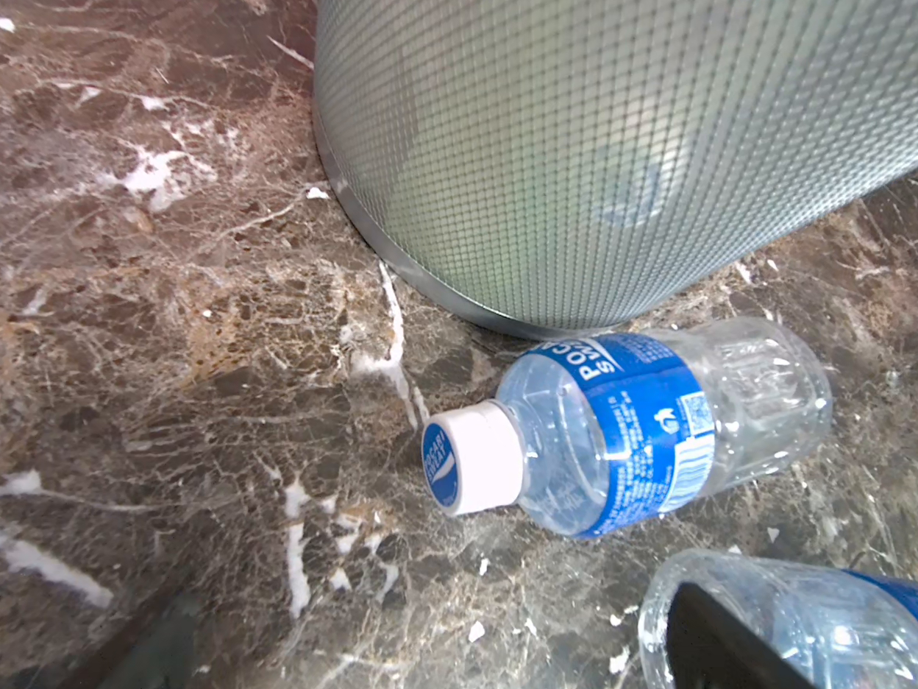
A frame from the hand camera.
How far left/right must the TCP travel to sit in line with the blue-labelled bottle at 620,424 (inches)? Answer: 2.4 in to the right, more or less.
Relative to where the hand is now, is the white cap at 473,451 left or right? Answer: Pretty sure it's right.
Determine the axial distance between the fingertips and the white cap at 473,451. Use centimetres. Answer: 5.5 cm ahead.
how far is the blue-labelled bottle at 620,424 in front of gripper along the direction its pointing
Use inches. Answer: Approx. 2.4 in.
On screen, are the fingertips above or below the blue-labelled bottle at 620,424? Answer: In the 2D image, the fingertips are below the blue-labelled bottle at 620,424.
